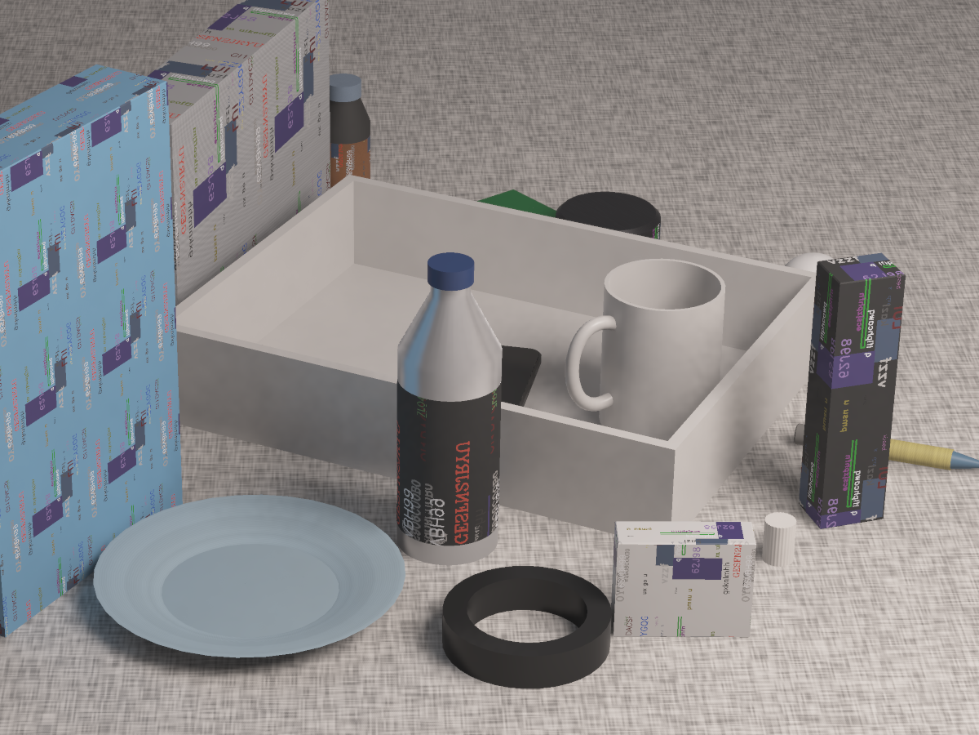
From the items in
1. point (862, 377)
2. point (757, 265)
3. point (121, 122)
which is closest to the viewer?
point (121, 122)

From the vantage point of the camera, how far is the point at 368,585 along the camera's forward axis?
1.873m

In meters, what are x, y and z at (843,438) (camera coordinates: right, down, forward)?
(0.237, 0.047, 1.939)

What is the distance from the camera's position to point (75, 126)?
5.804 ft

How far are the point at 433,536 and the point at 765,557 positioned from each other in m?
0.221

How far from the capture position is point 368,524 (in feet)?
6.332

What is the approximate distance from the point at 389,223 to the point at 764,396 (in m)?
0.378

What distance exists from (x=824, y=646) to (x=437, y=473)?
27.3cm

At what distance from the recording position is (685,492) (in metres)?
1.948

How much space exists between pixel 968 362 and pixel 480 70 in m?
0.688

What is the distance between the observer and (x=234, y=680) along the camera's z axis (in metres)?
1.792

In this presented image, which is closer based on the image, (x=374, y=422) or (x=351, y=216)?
(x=374, y=422)

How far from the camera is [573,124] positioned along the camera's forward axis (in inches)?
102.10

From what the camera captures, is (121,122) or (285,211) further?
(285,211)

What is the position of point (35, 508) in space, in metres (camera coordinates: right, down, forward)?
(-0.285, 0.088, 1.824)

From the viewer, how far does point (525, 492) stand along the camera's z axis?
1.975 metres

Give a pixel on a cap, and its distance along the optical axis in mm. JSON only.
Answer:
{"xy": [779, 539], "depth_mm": 1914}

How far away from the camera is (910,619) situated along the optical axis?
186.9 centimetres
